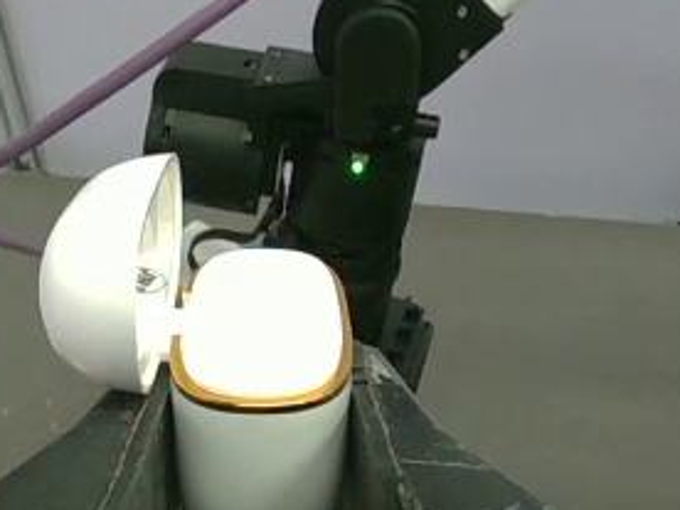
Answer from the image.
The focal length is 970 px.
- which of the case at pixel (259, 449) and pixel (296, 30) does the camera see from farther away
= pixel (296, 30)
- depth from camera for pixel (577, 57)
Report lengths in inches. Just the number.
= 30.5
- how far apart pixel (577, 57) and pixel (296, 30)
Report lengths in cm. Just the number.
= 23.6
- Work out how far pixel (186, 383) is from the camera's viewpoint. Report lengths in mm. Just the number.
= 114
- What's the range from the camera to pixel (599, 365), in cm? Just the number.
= 61.7
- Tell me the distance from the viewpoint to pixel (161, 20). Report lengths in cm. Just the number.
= 87.3
